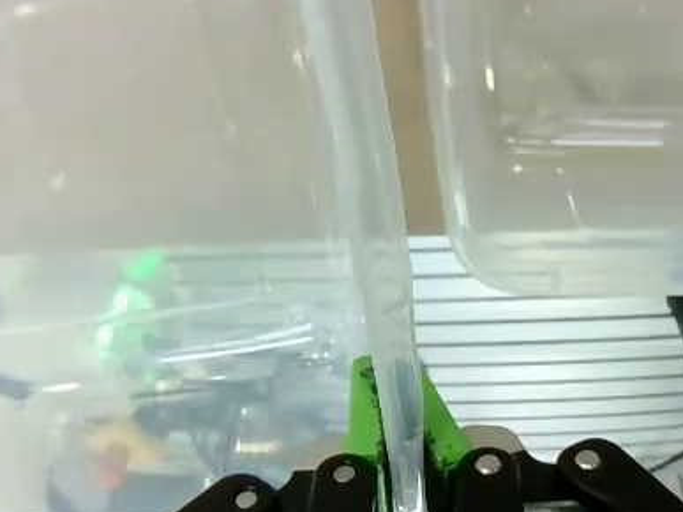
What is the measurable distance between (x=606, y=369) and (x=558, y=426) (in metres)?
0.105

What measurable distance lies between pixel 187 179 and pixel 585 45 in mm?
214

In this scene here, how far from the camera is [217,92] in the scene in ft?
0.921

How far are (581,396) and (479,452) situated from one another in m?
0.615

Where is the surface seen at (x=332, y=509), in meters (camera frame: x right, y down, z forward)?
(-0.002, 0.040, 0.097)

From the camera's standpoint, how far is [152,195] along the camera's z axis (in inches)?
12.07

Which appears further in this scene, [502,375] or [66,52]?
[502,375]

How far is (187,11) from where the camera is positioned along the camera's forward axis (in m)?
0.261

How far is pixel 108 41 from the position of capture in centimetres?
26.9

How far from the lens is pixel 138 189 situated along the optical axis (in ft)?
1.004

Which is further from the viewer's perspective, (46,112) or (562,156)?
(562,156)

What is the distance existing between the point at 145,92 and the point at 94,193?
0.200ft

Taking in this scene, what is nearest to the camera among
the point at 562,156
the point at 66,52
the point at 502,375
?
the point at 66,52

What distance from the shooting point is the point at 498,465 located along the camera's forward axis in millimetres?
103

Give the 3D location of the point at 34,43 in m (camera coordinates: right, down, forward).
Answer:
(-0.146, -0.099, 0.268)

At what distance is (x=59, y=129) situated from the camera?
0.959 feet

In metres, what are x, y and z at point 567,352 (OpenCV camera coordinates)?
(0.230, 0.099, 0.623)

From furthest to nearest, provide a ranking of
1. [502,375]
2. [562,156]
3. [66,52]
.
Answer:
[502,375] > [562,156] > [66,52]

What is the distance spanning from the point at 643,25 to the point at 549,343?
38.8 centimetres

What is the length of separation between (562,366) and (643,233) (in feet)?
0.980

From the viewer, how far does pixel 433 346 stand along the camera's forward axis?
0.643m

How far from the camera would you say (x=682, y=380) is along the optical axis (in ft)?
2.055
